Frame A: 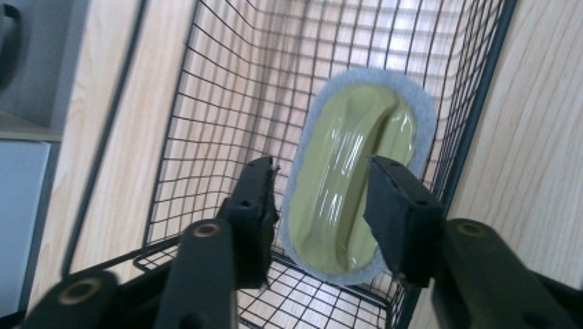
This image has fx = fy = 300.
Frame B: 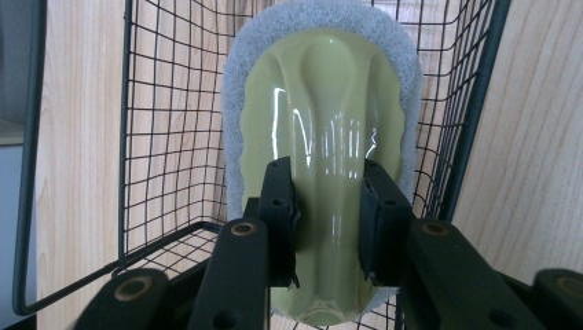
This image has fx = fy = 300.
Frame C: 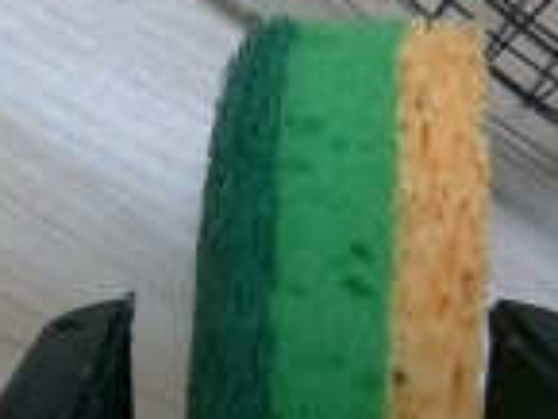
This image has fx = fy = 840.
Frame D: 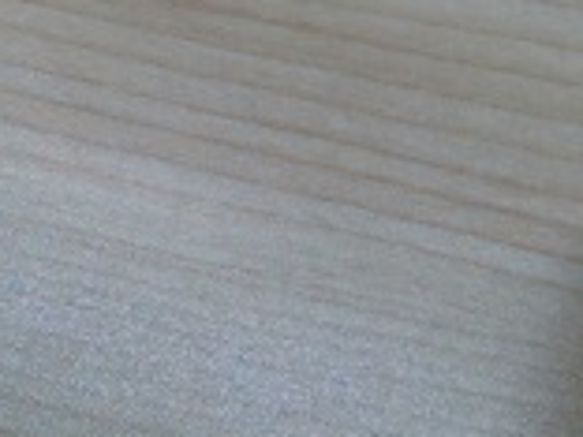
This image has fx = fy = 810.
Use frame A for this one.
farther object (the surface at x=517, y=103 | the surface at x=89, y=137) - the surface at x=89, y=137
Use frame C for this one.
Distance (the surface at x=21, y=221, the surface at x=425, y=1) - 10 cm
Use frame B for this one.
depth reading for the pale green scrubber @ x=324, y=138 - 8 cm
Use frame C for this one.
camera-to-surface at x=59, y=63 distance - 18 cm
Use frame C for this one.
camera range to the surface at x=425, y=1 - 19 cm
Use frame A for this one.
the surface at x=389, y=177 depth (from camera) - 9 cm
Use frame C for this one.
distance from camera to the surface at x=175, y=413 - 17 cm
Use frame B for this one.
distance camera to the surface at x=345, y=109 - 8 cm
